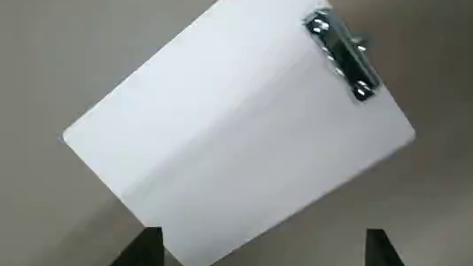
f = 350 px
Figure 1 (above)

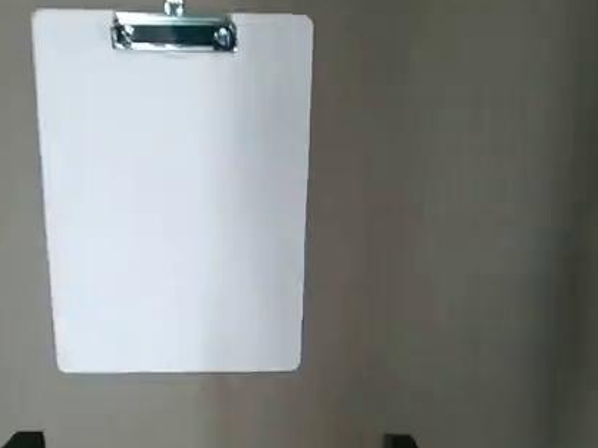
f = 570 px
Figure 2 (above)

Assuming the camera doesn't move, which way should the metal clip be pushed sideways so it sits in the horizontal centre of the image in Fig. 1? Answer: left
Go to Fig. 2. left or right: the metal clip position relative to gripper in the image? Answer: left
